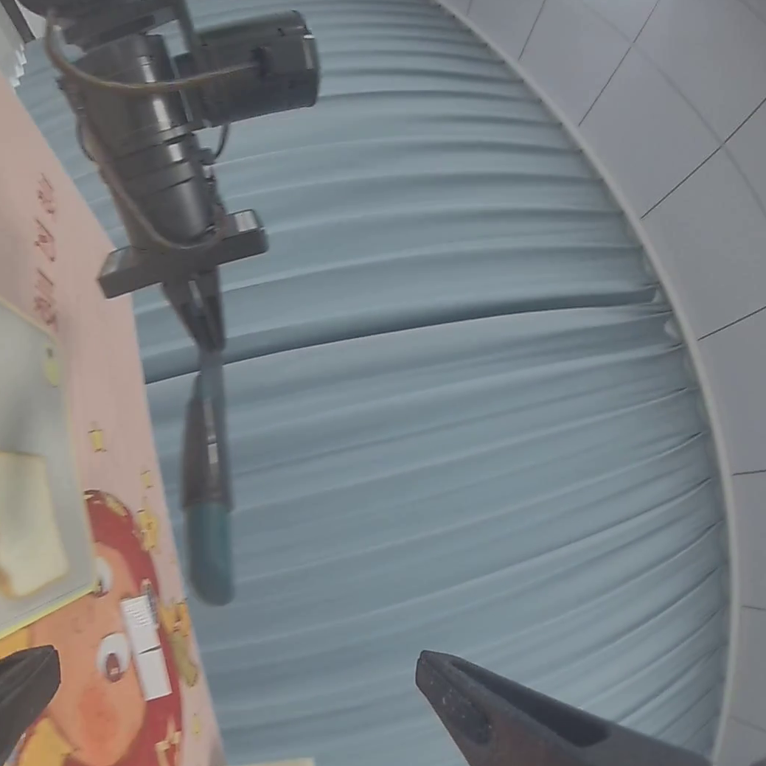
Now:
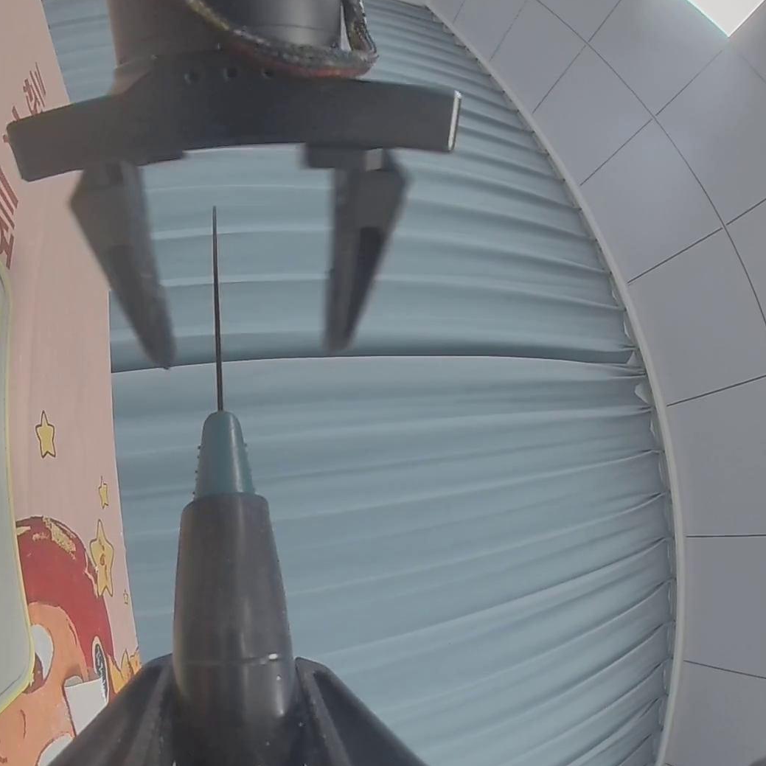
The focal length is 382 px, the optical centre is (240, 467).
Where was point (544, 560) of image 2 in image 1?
[581, 510]
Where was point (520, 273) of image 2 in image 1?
[525, 229]
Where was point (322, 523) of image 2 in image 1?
[354, 493]
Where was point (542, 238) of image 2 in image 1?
[545, 189]
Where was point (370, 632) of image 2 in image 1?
[409, 591]
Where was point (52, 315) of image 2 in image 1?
[91, 354]
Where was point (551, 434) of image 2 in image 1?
[576, 384]
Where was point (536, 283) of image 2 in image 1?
[543, 235]
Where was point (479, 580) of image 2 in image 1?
[514, 534]
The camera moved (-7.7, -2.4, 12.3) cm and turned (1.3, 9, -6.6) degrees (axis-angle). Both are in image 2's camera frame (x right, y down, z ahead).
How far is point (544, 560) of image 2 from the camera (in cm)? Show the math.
Same point in image 1: (581, 510)
Lens distortion: too large to triangulate
Depth by eye ≈ 108.8 cm
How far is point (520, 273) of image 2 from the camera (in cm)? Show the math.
Same point in image 1: (525, 229)
Lens distortion: too large to triangulate
Depth by eye ≈ 119.5 cm
